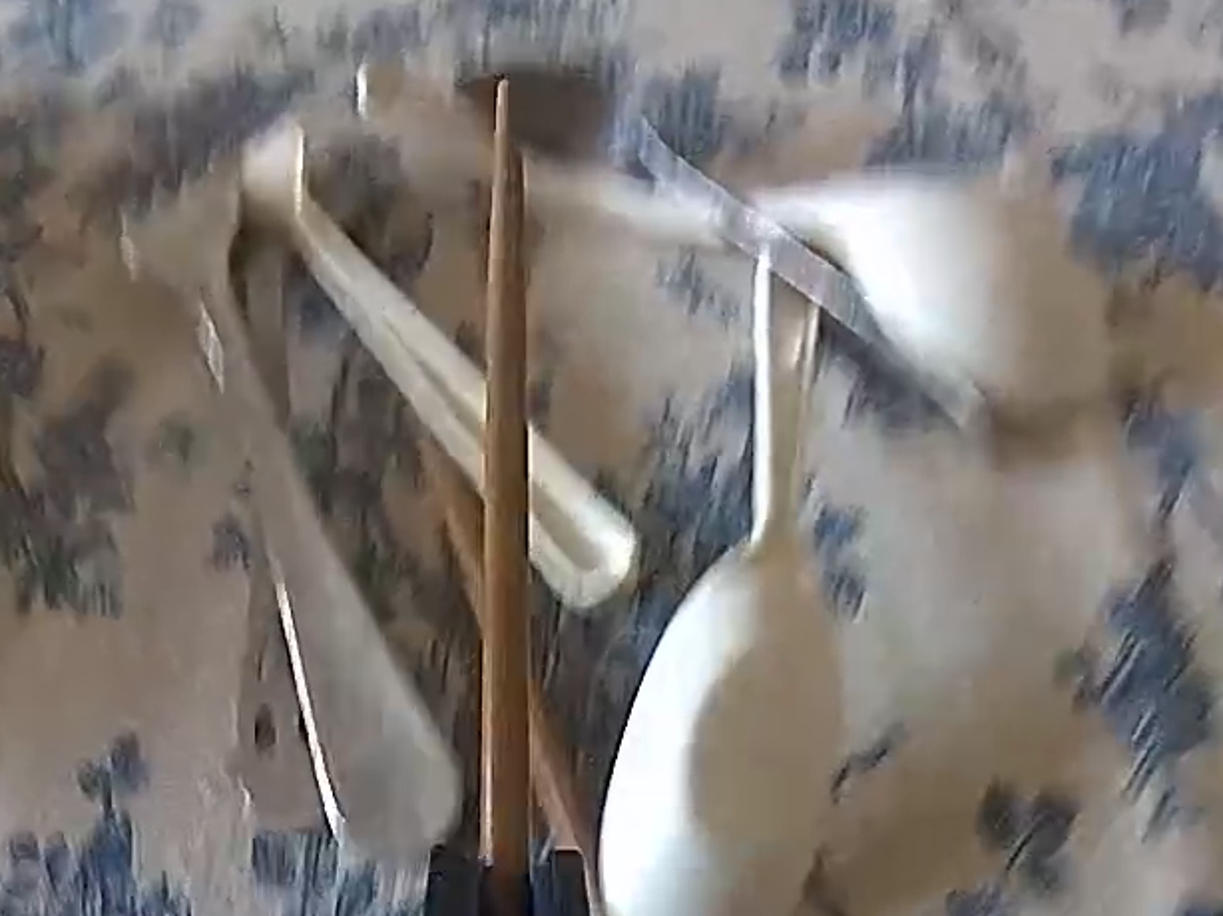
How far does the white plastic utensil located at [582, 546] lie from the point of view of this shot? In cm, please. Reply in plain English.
It's 19.8 cm away.
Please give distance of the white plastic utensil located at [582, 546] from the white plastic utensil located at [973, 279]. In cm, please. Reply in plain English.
My estimate is 9.1 cm.
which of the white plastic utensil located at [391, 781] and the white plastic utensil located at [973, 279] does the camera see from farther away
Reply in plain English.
The white plastic utensil located at [973, 279] is further away.
